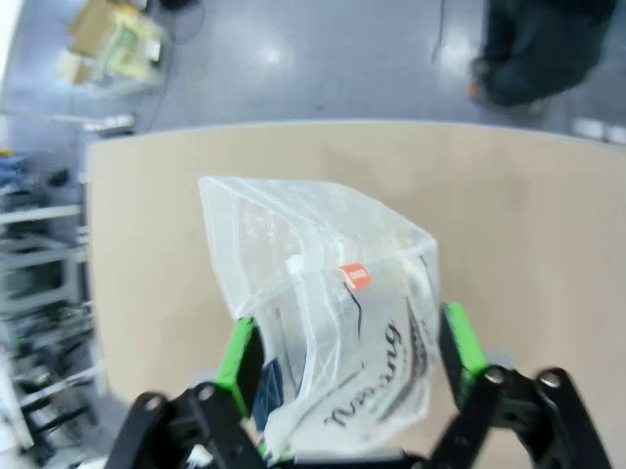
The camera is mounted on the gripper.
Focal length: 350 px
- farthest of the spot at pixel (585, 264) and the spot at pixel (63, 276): spot at pixel (63, 276)
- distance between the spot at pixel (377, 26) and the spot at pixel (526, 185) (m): 1.19
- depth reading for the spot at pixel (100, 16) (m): 1.44
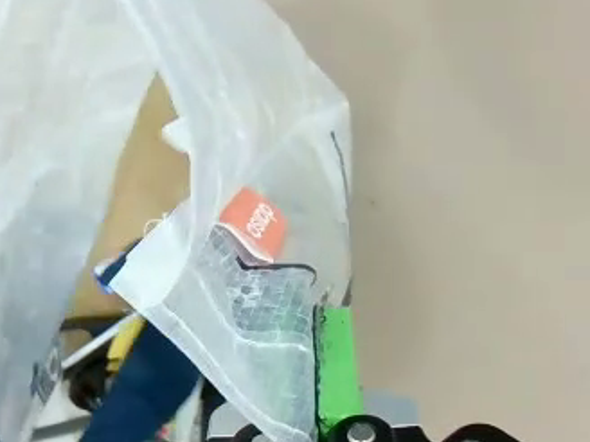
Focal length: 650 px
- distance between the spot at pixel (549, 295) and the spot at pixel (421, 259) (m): 0.09
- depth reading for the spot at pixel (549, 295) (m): 0.40
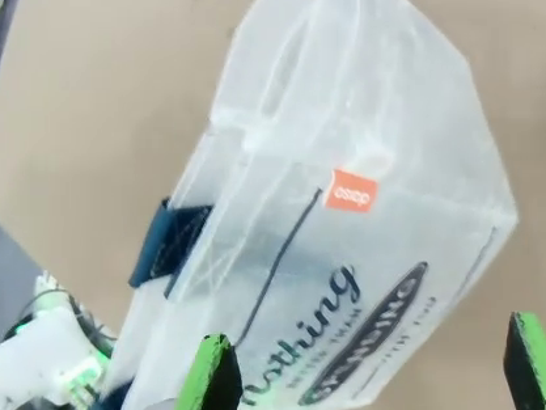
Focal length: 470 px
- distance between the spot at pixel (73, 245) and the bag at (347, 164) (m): 0.50
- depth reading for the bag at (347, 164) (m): 0.20
